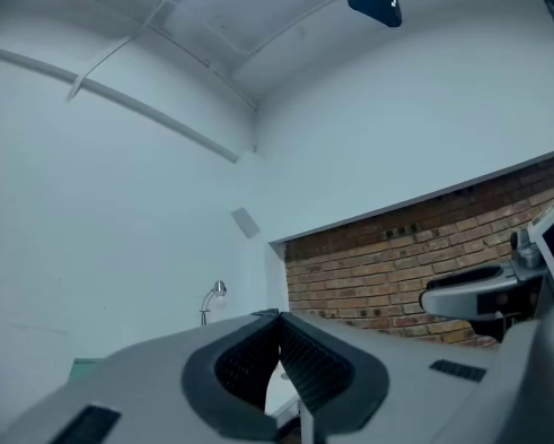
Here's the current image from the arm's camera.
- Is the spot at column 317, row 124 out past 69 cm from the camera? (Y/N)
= Y
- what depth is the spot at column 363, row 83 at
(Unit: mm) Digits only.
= 989
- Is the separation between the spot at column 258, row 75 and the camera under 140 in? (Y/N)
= Y
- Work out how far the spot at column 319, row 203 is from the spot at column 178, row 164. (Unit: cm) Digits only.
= 91.2
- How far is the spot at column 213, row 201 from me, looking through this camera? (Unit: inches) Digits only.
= 43.9
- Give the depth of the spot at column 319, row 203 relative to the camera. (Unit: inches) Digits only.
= 38.8
